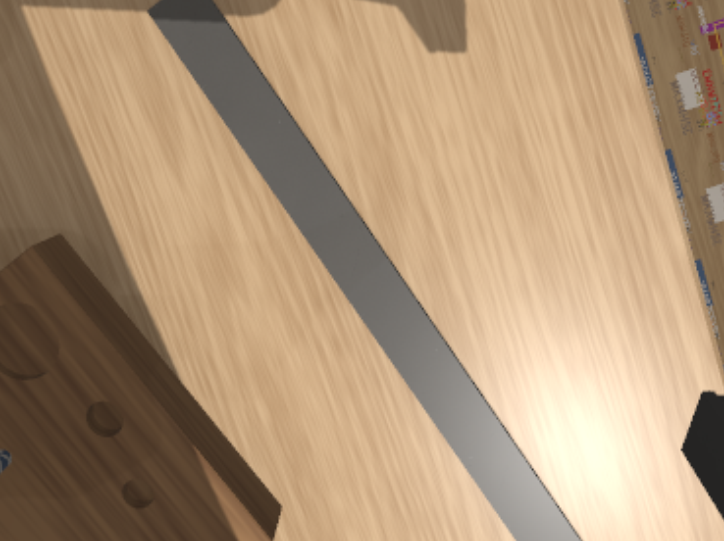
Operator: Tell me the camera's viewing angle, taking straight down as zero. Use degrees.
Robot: 15°
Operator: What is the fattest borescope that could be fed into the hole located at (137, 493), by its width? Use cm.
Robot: 1cm
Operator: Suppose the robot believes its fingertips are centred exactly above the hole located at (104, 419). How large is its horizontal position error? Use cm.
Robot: 8cm
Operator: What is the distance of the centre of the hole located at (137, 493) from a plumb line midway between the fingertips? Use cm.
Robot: 9cm
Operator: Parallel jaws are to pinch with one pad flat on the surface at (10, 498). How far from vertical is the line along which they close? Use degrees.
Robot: 0°
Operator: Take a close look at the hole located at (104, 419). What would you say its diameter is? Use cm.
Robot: 1cm
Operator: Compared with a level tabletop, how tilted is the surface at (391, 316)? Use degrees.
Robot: 0°
